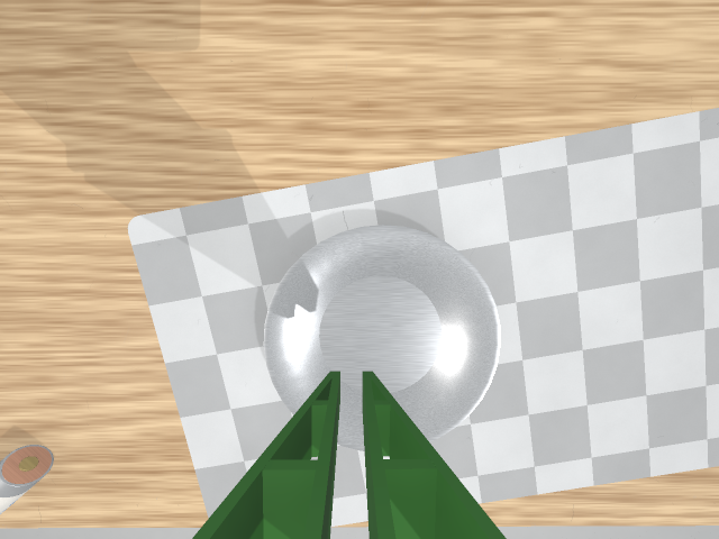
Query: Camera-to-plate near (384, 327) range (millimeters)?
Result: 181 mm
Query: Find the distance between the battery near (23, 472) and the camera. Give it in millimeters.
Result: 180 mm
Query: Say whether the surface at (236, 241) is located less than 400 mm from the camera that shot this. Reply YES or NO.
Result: YES
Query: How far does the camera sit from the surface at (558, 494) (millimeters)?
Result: 202 mm
